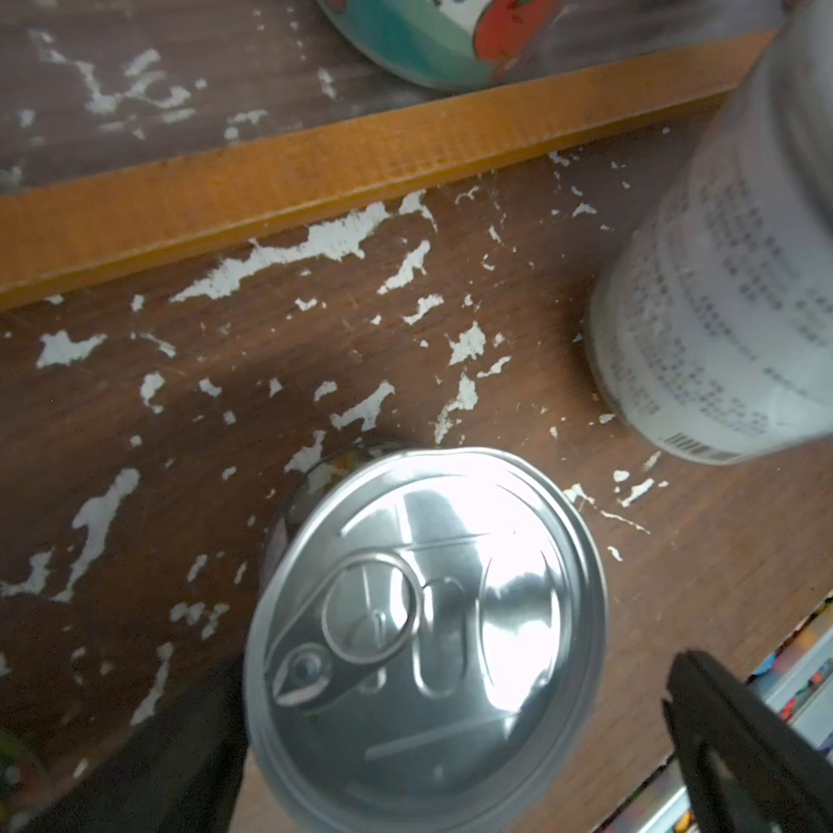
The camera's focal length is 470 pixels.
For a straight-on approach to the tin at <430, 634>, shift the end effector 1 centimeter to the left and 1 centimeter up.
